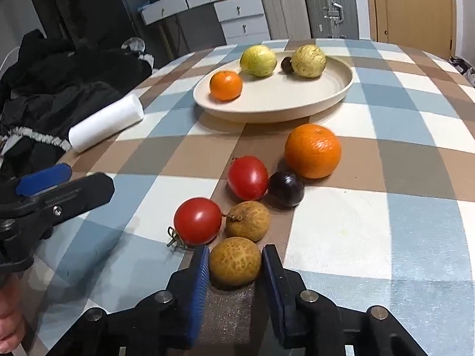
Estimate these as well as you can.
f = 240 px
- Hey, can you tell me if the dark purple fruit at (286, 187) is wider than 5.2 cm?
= Nope
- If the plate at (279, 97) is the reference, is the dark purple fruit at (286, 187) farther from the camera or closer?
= closer
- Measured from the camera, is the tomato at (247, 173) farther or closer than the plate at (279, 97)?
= closer
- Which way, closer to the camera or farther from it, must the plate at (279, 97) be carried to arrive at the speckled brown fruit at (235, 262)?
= closer
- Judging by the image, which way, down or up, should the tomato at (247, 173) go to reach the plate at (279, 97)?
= up
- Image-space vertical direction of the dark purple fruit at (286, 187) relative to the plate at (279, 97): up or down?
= down
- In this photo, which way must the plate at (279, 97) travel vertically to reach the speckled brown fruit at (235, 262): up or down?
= down
